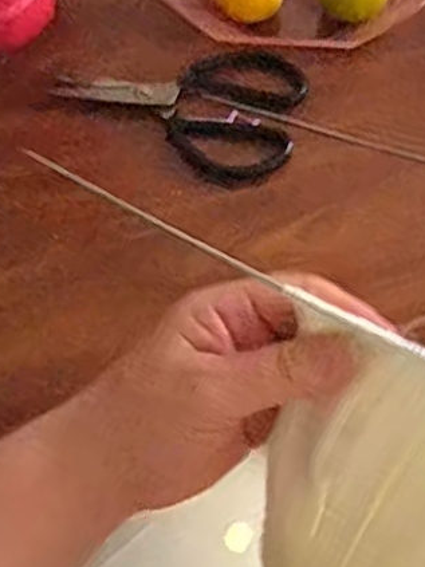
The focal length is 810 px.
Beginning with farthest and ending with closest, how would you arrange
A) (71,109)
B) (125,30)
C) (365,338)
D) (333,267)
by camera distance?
(125,30), (71,109), (333,267), (365,338)

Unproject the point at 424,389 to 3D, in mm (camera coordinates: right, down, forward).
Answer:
(73, 37, 275)

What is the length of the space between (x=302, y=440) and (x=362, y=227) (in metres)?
0.306

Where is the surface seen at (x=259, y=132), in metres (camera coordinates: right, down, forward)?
(0.037, -0.120, 0.637)

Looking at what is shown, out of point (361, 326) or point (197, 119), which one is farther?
point (197, 119)

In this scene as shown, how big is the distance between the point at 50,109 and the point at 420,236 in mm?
296

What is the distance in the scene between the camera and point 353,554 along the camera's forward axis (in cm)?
32.0

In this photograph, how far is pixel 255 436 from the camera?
1.120 ft

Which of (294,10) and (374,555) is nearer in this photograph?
(374,555)

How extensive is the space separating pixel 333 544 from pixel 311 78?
427 millimetres

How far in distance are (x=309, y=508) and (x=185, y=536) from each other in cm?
20.4

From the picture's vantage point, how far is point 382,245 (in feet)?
1.893

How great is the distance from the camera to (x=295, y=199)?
1.954 ft

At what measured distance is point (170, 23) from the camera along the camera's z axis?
2.295ft

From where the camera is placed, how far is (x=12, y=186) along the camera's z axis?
24.87 inches

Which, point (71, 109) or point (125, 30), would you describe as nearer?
point (71, 109)

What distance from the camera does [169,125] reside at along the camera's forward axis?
0.636m

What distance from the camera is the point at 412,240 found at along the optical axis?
1.899 feet

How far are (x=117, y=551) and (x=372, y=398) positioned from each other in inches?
10.76

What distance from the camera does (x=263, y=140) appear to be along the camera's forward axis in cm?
63.0

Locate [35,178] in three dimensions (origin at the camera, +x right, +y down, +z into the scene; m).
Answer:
(-0.134, -0.080, 0.624)

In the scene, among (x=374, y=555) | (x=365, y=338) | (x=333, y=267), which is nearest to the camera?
(x=365, y=338)

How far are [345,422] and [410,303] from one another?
0.295 m
